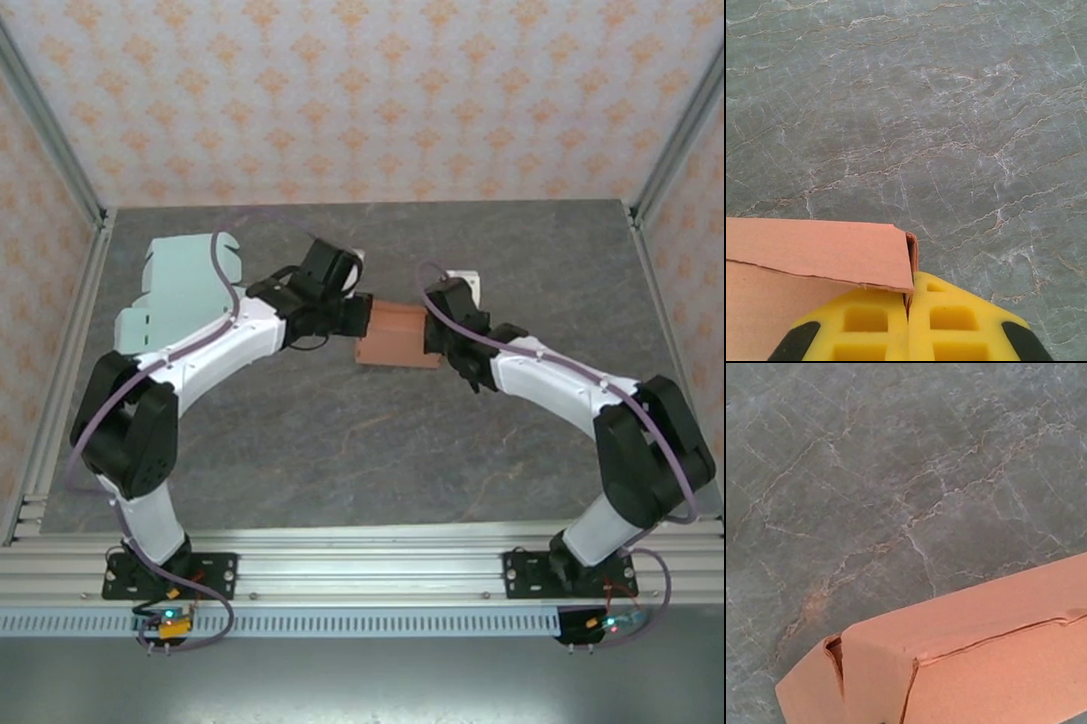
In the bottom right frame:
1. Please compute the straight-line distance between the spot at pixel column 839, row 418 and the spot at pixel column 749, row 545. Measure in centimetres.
8.4
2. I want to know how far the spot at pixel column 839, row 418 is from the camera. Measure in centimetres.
25.4
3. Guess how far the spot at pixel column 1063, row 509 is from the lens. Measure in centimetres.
28.4
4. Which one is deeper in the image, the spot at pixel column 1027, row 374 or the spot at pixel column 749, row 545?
spot at pixel column 1027, row 374
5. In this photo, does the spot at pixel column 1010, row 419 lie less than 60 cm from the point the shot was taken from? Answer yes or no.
yes
